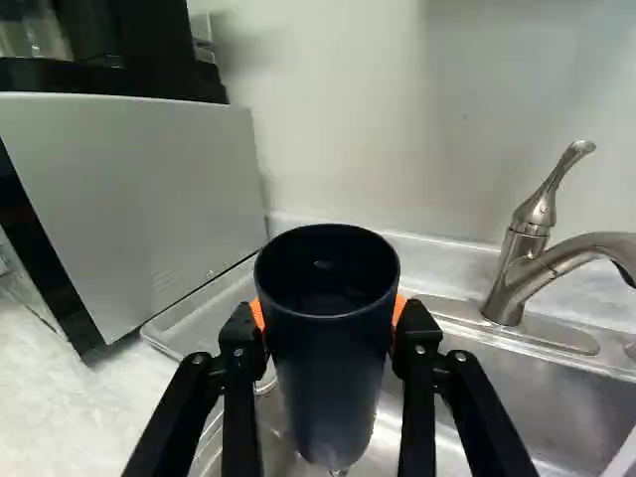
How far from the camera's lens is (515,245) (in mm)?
319

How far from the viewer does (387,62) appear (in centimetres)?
39.7

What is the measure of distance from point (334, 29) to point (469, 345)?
0.571 m

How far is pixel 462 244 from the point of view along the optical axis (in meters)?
0.440

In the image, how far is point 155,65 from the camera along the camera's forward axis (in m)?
0.326

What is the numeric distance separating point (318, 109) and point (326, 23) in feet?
0.442

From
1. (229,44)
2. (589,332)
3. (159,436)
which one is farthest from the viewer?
(229,44)

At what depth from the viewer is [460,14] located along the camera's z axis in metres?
0.336

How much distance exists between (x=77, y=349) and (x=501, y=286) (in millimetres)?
563

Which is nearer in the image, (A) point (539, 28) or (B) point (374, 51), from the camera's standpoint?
(A) point (539, 28)

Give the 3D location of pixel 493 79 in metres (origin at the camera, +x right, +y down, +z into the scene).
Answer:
(0.250, -0.253, 0.350)

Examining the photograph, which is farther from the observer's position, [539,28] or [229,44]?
[229,44]

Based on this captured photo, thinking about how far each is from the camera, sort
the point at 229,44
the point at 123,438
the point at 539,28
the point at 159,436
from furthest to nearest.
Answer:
the point at 229,44, the point at 539,28, the point at 123,438, the point at 159,436

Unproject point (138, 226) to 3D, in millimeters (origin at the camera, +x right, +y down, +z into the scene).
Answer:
(-255, -29, 320)

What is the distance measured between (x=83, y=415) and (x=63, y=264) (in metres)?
0.172

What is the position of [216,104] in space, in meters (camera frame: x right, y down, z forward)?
(-0.184, -0.236, 0.391)

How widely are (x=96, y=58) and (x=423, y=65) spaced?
458mm

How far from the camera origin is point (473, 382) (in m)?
0.106

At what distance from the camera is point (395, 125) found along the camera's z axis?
16.91 inches

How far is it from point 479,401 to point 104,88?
1.505 ft

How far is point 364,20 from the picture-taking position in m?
0.386

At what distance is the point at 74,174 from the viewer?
250mm
